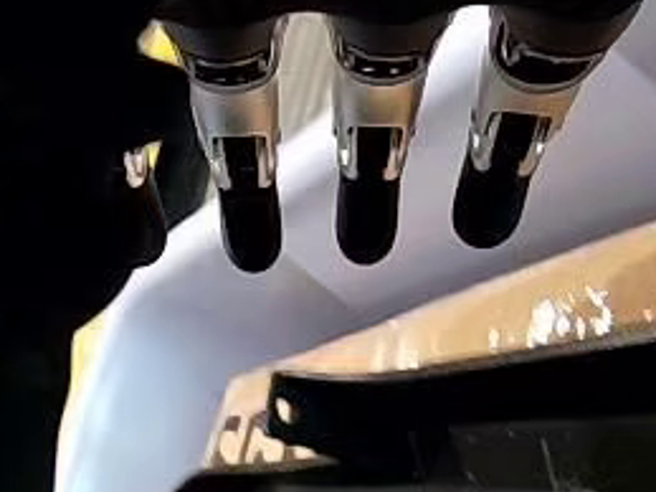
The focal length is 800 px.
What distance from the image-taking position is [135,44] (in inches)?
2.32

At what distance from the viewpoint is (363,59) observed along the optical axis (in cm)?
13.7

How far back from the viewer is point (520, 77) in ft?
0.42

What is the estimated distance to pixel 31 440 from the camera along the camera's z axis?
6.6 cm

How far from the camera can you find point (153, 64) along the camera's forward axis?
0.06 metres

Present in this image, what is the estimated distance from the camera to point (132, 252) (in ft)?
0.22

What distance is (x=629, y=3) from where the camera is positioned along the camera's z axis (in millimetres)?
90

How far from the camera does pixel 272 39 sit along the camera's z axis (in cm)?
13.6

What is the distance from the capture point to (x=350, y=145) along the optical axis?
0.521 feet
